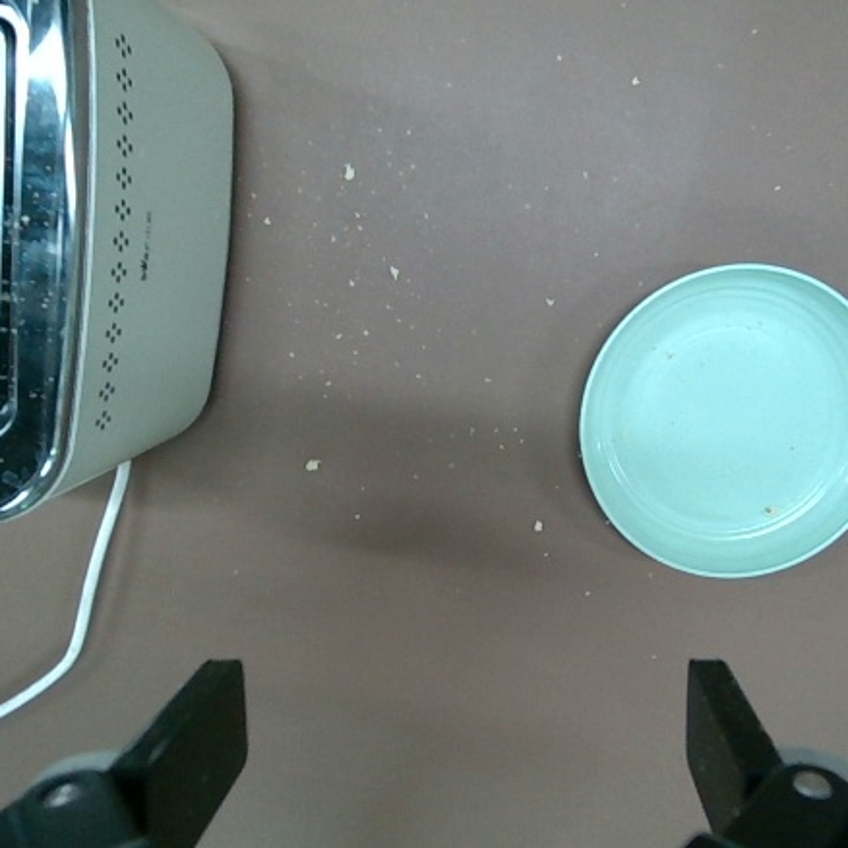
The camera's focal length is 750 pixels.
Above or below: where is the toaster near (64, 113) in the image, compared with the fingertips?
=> Above.
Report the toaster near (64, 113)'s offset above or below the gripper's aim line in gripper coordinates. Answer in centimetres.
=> 15.4 up
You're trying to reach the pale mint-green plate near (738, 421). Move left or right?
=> right
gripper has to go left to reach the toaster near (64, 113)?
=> Yep.
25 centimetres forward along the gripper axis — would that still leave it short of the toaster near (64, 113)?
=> Nope.
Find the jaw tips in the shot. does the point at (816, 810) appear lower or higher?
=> Lower.
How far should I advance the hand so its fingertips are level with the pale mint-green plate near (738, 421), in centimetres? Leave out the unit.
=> 32.2
